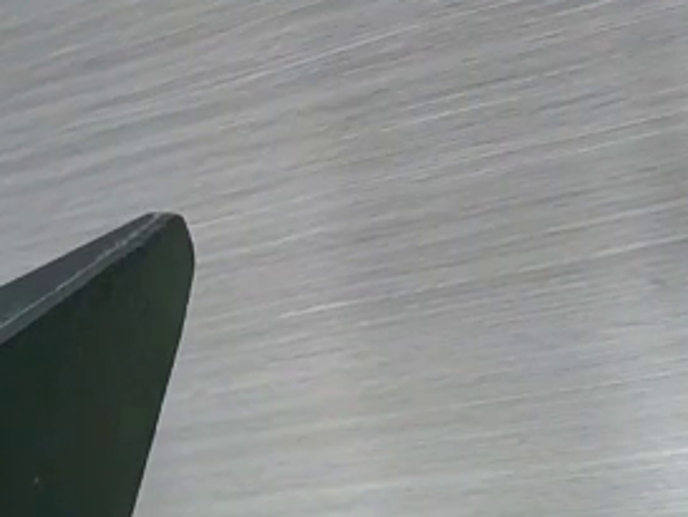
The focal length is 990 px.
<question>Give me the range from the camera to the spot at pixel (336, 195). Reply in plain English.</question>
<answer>The depth is 47.3 centimetres.</answer>
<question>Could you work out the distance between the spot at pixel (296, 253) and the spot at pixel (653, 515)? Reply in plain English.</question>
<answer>Estimated: 20.0 centimetres.</answer>
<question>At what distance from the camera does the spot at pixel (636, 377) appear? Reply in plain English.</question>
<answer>I'd estimate 40.8 centimetres.</answer>
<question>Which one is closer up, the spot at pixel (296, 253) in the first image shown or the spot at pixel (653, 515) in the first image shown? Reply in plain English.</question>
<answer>The spot at pixel (653, 515) in the first image shown is in front.</answer>
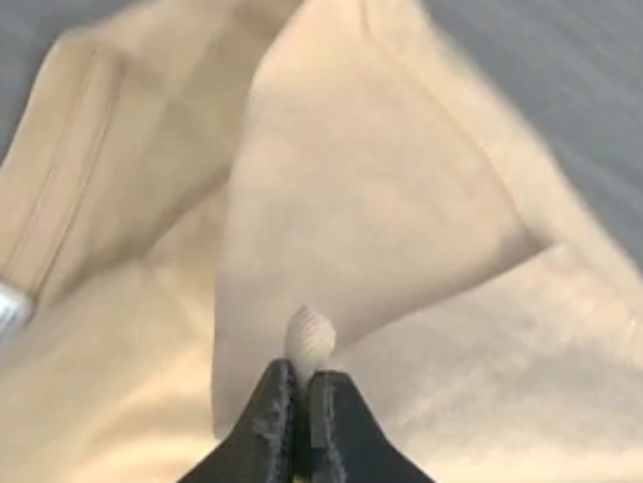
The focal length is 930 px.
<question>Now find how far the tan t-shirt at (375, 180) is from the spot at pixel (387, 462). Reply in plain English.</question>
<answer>I'd say 21.2 centimetres.</answer>
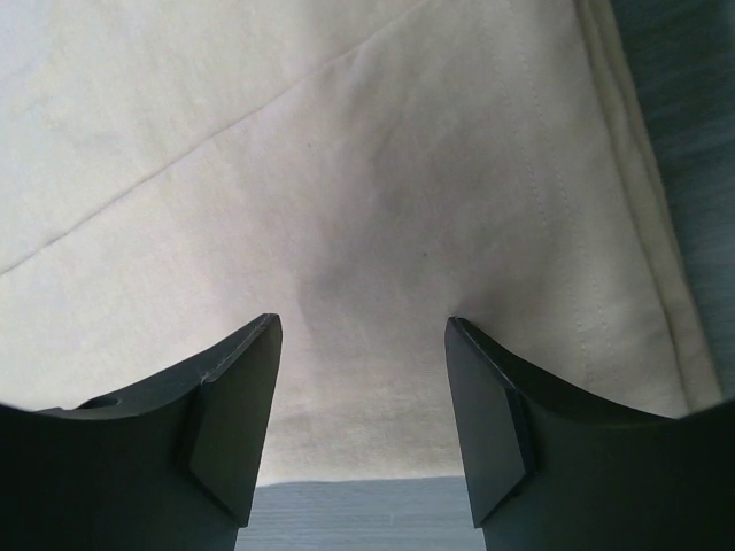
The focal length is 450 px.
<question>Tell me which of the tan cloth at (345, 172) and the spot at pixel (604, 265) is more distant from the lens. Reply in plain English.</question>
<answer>I'd go with the tan cloth at (345, 172).</answer>
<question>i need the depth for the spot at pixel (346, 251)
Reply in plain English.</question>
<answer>It's 16.2 centimetres away.</answer>
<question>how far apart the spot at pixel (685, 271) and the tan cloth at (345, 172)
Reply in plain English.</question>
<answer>Somewhere around 10.6 centimetres.</answer>
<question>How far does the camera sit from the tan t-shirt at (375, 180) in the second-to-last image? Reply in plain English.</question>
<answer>Somewhere near 30.9 centimetres.</answer>
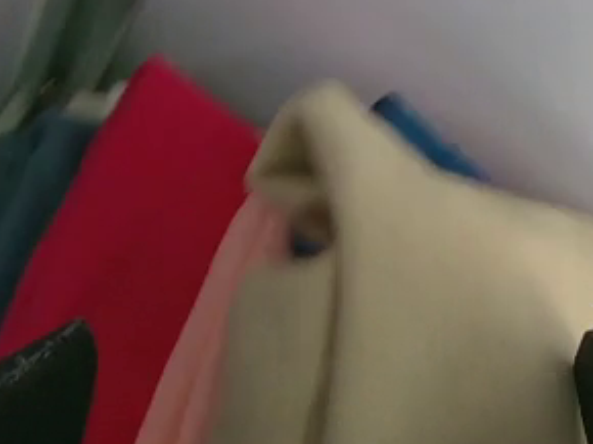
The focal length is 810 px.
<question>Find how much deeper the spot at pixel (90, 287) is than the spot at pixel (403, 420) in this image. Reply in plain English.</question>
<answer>It's 9.2 centimetres farther away.</answer>
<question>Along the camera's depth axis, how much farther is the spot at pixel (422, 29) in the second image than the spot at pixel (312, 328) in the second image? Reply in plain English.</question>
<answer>My estimate is 16.2 centimetres.</answer>
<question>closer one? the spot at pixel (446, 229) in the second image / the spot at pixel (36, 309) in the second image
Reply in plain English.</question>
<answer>The spot at pixel (36, 309) in the second image is in front.</answer>
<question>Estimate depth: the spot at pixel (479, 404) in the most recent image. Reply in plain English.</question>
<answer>About 13.6 centimetres.</answer>
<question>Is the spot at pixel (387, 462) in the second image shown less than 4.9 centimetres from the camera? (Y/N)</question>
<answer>N.</answer>
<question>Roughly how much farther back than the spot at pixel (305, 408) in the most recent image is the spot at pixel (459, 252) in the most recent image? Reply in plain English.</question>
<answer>Roughly 2.1 centimetres.</answer>
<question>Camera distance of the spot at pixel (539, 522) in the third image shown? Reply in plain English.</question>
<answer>The spot at pixel (539, 522) in the third image shown sits about 7.4 centimetres away.</answer>
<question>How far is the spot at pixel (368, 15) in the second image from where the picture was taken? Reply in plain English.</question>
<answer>The camera is 30.9 centimetres from the spot at pixel (368, 15) in the second image.</answer>
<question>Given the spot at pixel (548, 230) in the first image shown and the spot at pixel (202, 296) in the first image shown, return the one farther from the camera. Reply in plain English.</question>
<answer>The spot at pixel (202, 296) in the first image shown is further.</answer>
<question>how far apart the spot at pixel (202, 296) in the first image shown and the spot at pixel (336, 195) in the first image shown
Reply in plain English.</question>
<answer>It's about 8.8 centimetres.</answer>
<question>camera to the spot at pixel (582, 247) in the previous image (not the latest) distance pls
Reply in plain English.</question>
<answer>13.2 centimetres from the camera.</answer>
